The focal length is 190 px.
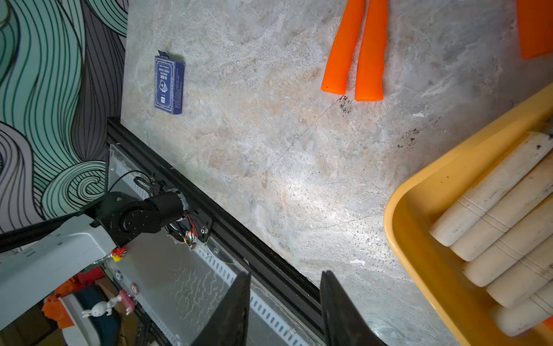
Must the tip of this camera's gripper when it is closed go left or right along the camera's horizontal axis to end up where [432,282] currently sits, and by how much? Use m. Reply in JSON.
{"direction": "right", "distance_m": 0.155}

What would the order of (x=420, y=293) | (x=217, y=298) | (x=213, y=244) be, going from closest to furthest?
(x=420, y=293) < (x=213, y=244) < (x=217, y=298)

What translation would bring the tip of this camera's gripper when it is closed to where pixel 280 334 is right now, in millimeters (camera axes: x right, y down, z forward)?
(-2, 251, 290)

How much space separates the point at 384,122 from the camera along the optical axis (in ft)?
0.802

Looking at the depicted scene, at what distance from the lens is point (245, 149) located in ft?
1.127

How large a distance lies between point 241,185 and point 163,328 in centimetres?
57.2

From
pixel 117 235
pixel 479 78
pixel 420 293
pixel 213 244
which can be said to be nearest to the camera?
pixel 479 78

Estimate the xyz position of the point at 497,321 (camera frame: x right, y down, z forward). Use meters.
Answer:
(0.235, 0.153, 0.211)

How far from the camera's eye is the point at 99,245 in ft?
0.936

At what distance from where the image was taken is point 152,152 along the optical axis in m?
0.470

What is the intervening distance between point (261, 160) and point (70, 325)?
1.099 metres

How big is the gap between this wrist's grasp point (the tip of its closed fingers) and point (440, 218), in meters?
0.215

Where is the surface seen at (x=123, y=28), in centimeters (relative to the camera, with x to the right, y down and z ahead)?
(-37.3, -31.3, 45.5)

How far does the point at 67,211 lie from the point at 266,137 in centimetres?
65.4

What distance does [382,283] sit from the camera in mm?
284

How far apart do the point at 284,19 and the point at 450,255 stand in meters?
0.353

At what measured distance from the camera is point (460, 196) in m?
0.208

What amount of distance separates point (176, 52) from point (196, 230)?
0.338 m

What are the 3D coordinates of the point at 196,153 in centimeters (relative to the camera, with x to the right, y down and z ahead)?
(-17.5, -3.4, 39.9)

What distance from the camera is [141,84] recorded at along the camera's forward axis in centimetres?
43.5

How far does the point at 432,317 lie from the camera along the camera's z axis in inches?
10.35

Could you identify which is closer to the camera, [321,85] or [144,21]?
[321,85]

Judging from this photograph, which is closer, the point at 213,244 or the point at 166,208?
the point at 166,208

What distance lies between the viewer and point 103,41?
0.440 meters

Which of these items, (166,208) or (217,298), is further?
(217,298)

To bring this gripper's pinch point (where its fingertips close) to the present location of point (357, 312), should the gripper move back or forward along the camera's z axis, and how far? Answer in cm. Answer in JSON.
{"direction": "back", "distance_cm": 2.6}

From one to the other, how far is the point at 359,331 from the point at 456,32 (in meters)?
0.276
